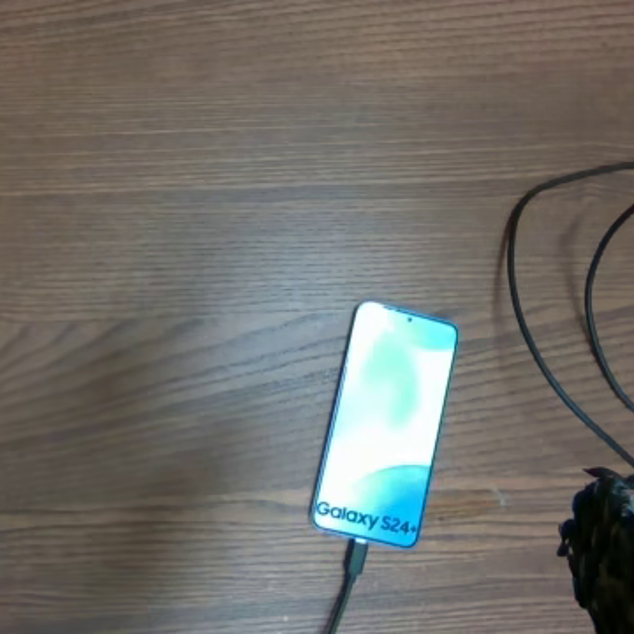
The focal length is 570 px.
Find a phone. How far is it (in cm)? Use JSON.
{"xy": [375, 465], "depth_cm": 38.9}
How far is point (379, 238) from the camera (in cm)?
41.5
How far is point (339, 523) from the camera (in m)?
0.383
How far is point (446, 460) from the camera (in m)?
0.402
